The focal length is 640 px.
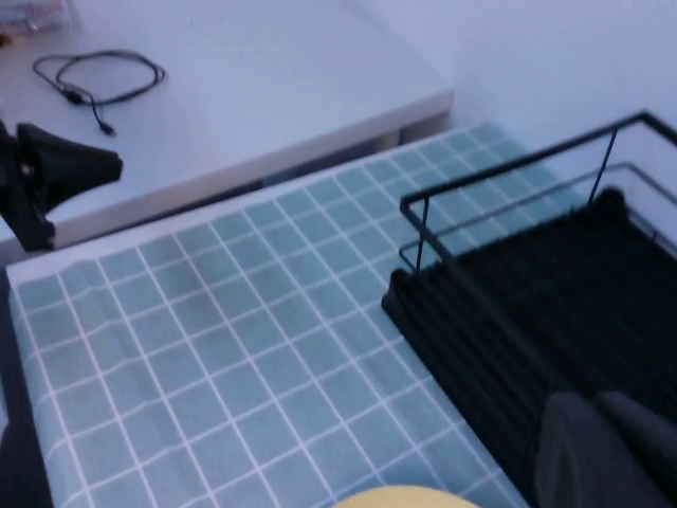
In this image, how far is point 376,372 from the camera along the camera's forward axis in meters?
0.547

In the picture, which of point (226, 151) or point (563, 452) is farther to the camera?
point (226, 151)

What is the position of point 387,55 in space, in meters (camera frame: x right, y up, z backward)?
(0.080, 0.287, -0.895)

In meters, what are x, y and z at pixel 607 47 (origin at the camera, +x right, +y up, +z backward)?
(0.276, 0.214, -0.641)

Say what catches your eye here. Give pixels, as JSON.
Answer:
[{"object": "rack", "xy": [529, 287]}, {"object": "black cable", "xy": [101, 77]}, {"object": "plate", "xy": [397, 497]}]

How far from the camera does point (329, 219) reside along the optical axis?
2.225ft

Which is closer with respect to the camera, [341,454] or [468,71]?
[341,454]

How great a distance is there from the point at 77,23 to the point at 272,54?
0.289 metres

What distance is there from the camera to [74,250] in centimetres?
63.3

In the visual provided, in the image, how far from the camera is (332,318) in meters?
0.586

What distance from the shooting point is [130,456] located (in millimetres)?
485

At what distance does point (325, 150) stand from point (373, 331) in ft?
0.941

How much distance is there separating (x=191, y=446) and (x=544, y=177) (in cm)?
49.9

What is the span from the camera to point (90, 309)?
58.0 centimetres

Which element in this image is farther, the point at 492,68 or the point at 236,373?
the point at 492,68

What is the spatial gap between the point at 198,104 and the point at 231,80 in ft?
0.218

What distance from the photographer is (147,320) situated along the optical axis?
57.5 centimetres

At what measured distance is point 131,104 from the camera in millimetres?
786
